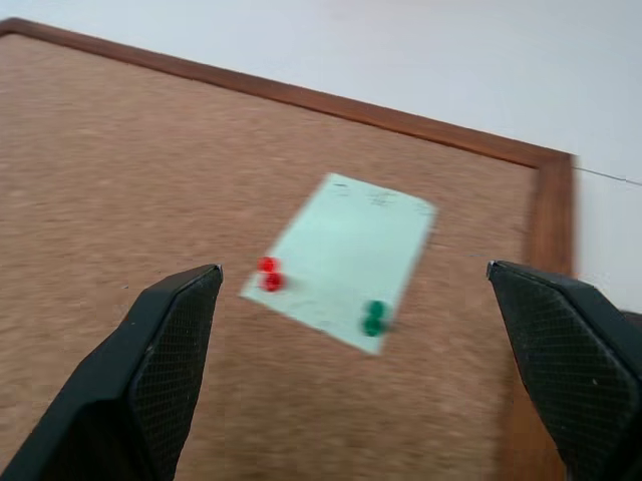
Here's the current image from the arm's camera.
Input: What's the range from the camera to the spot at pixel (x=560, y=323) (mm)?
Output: 74
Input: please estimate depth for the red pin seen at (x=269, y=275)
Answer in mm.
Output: 134
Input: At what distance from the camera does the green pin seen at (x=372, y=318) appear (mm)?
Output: 130
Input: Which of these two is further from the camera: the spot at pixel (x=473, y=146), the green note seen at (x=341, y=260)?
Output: spot at pixel (x=473, y=146)
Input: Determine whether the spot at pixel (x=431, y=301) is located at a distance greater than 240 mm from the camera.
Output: no
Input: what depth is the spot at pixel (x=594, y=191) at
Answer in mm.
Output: 191
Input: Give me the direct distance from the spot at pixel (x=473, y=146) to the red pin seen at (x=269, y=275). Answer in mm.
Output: 125
